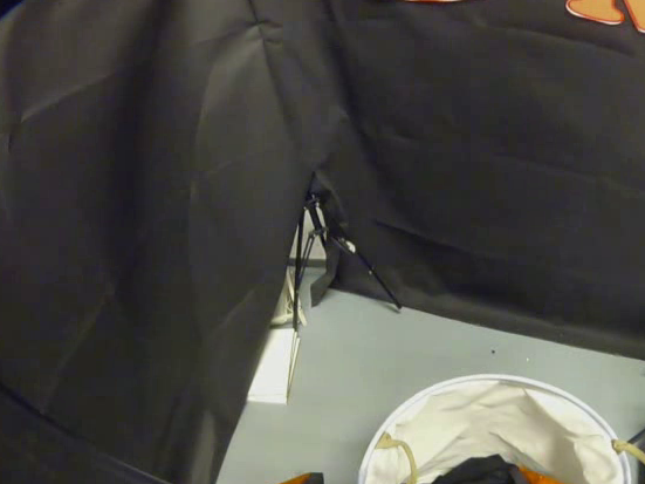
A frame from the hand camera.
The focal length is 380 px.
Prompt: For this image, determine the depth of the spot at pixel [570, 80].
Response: 597 millimeters

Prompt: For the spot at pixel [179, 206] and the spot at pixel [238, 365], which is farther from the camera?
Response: the spot at pixel [238, 365]

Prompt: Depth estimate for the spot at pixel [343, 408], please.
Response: 910 millimeters

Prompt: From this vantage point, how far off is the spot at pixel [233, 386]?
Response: 912 millimeters

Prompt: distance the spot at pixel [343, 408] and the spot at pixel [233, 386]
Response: 307 millimeters

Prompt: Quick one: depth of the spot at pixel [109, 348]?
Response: 582 millimeters

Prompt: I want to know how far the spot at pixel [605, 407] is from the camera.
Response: 789 millimeters

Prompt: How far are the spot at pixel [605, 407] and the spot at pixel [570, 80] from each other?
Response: 1061 millimeters

